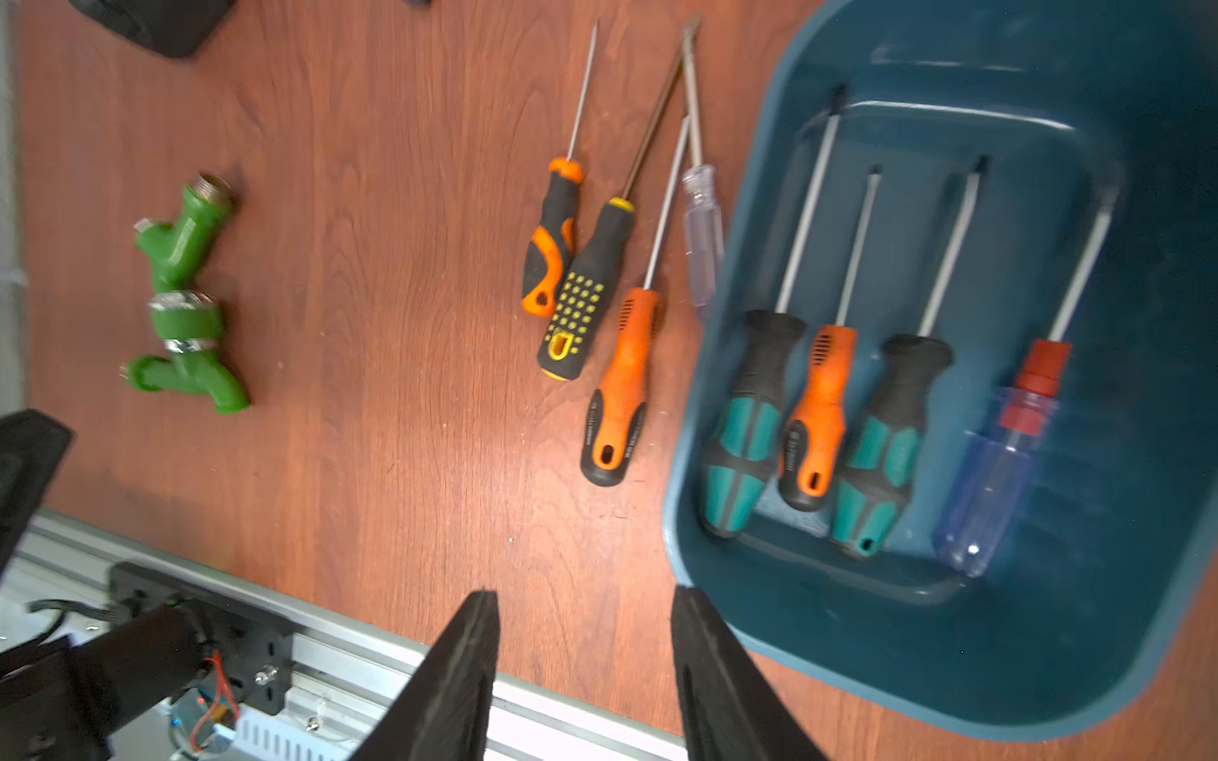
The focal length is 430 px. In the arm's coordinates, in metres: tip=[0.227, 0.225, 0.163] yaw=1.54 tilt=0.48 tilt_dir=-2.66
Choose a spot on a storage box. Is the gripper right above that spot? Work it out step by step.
Storage box: at (988, 666)
Where the gripper would land: (663, 456)
Offset right in the picture ≈ 0.135 m
Offset up in the picture ≈ -0.061 m
Picture right, in the arm's axes = (cos(yaw), sin(yaw)) = (cos(1.54), sin(1.54)) = (0.031, 1.000)
Picture up, in the arm's axes = (-sin(yaw), cos(yaw)) = (-1.000, 0.031)
Move = offset right × picture right + offset up × picture up = 0.135 × (0.031, 1.000) + (-0.061) × (-1.000, 0.031) = (0.065, 0.133) m
New position = tip + move = (0.227, 0.225) + (0.065, 0.133) = (0.292, 0.358) m
Length of the move = √(0.065² + 0.133²) = 0.148 m
Lined up (within 0.02 m)? 0.148 ≥ 0.02, so no
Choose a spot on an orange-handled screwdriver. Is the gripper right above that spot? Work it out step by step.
Orange-handled screwdriver: at (619, 388)
Where the gripper would land: (663, 456)
Offset right in the picture ≈ -0.021 m
Offset up in the picture ≈ 0.038 m
Picture right, in the arm's axes = (cos(yaw), sin(yaw)) = (cos(1.54), sin(1.54)) = (0.031, 1.000)
Picture up, in the arm's axes = (-sin(yaw), cos(yaw)) = (-1.000, 0.031)
Move = offset right × picture right + offset up × picture up = -0.021 × (0.031, 1.000) + 0.038 × (-1.000, 0.031) = (-0.039, -0.020) m
New position = tip + move = (0.227, 0.225) + (-0.039, -0.020) = (0.188, 0.205) m
Length of the move = √((-0.039)² + (-0.020)²) = 0.044 m
Lined up (within 0.02 m)? 0.044 ≥ 0.02, so no
